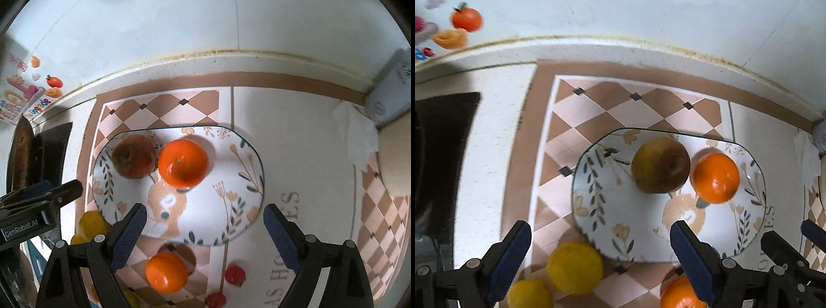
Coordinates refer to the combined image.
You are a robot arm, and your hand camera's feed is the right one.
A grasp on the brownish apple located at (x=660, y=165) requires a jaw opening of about 6.4 cm.
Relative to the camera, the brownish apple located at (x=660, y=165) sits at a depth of 18.6 cm.
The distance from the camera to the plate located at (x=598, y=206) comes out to 23.1 cm.
